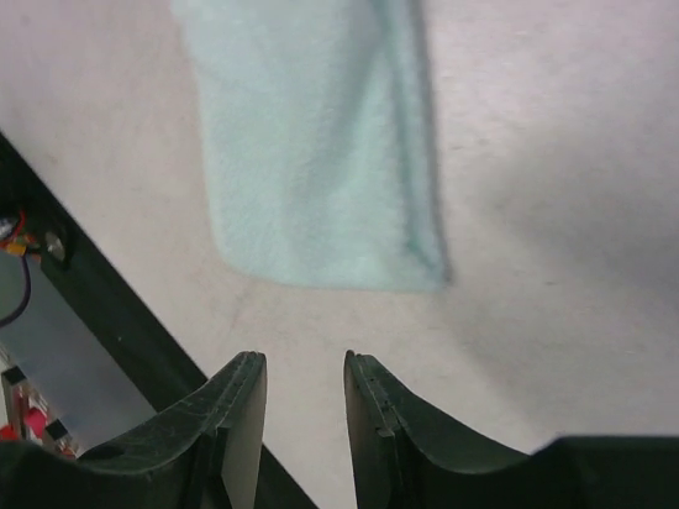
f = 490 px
Along the approach axis only, how far from the fingertips to the blue towel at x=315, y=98? (Unit: centimetres) Answer in JSON. Answer: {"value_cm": 12.5}
